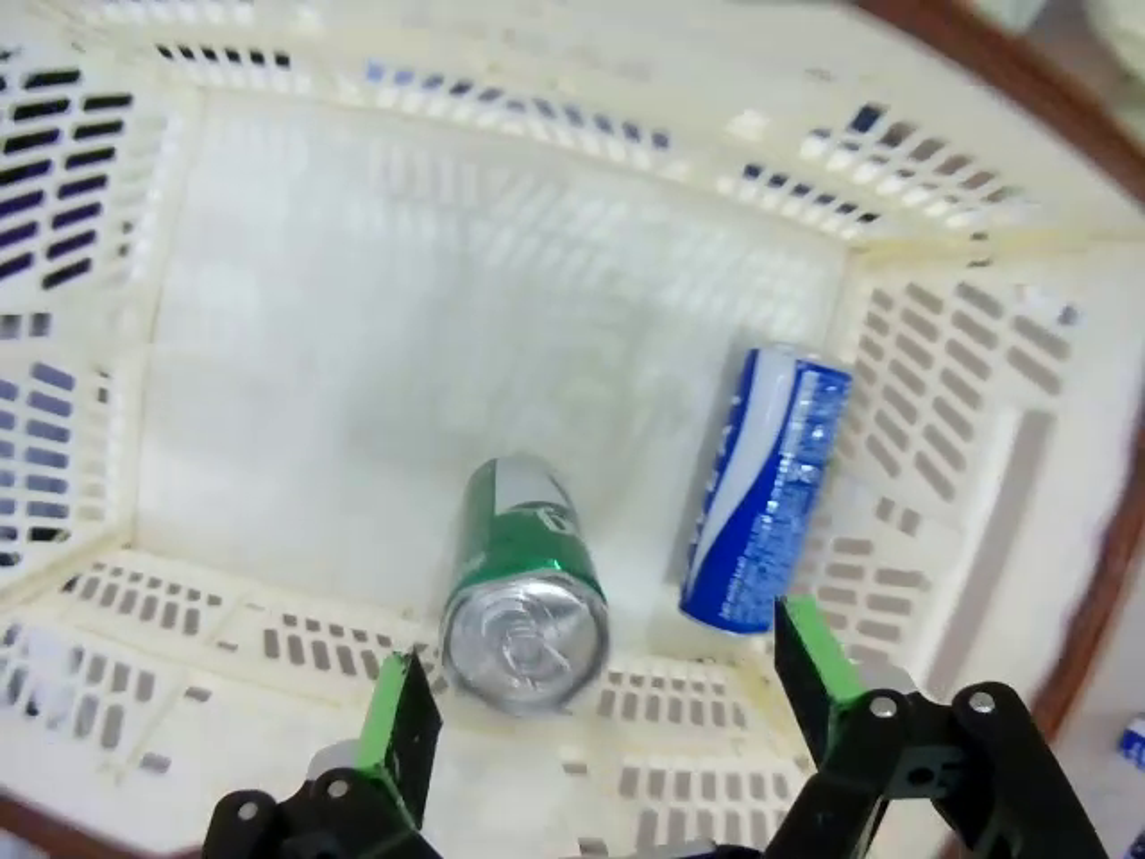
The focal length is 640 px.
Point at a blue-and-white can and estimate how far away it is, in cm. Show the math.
Location: (771, 485)
Opposite edges: (720, 629), (802, 357)
Span in the image = √((802 − 720)² + (629 − 357)²) = 284 px
True span ≈ 13.0 cm
Depth = focal length × true span / span in the image = 640 × 13.0 / 284 = 29.3 cm
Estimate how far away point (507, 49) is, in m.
0.168
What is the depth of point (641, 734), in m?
0.263
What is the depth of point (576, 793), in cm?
21.8
